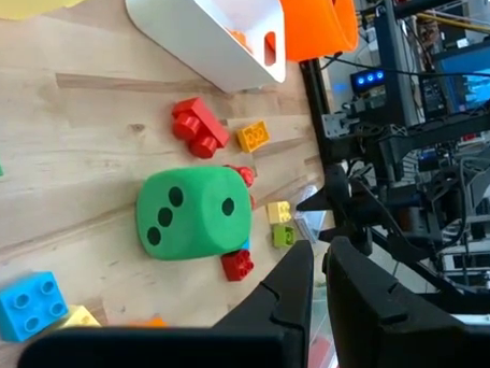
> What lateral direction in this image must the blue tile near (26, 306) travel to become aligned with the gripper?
right
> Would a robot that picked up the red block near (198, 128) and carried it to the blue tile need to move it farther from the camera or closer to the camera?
closer
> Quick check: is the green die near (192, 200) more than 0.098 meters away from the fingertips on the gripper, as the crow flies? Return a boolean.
true
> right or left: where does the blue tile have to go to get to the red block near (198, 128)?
right
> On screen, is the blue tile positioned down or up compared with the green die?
down
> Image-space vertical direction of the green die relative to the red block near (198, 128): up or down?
down
